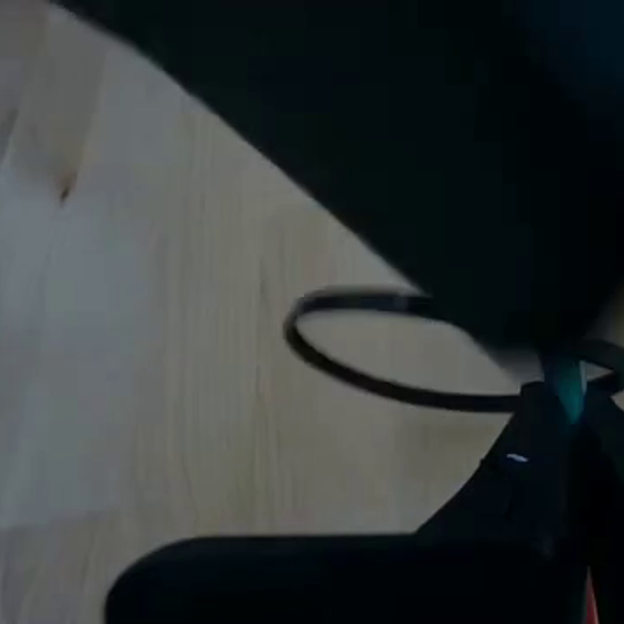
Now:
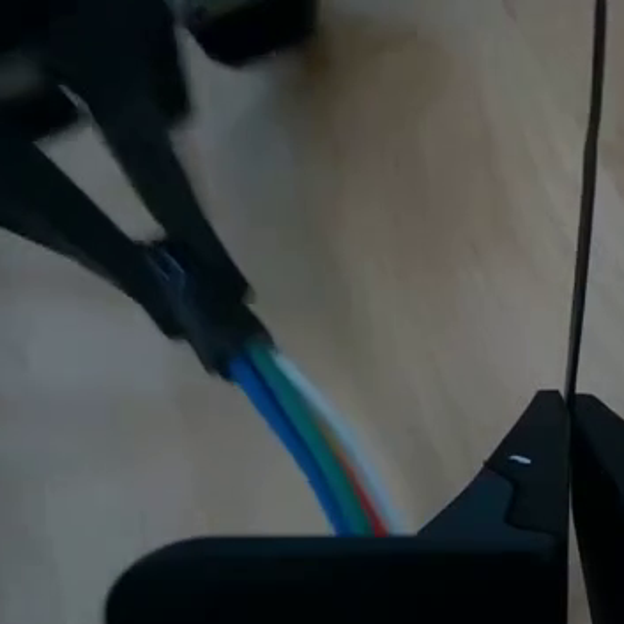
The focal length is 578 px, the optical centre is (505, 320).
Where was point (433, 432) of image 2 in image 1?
hidden
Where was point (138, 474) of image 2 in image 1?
[182, 350]
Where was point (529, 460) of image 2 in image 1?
on the gripper
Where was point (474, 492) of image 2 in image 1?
on the gripper
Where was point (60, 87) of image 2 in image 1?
out of view
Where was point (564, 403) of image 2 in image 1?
on the gripper
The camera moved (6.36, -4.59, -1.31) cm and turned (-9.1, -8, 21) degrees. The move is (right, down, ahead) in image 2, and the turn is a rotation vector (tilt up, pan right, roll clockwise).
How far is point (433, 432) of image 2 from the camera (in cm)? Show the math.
In image 1: hidden, so can't triangulate
Estimated depth ≈ 16.1 cm
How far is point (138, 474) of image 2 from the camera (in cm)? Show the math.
In image 1: (182, 350)
Lens distortion: small
With the camera's turn undone = (182, 350) rotated by (9.1, 8, -21) degrees = (295, 353)
Shift in x = 295 - 138 = 157 px
Pixels from centre = 295 - 505 = -210 px
Depth = (focal length · move right - pixels from centre · move ahead) / shift = (578 · 6.36 - (-210) · (-1.31)) / 157 = (3676.08 - 275.1) / 157 = 3400.98 / 157 = 21.7 cm
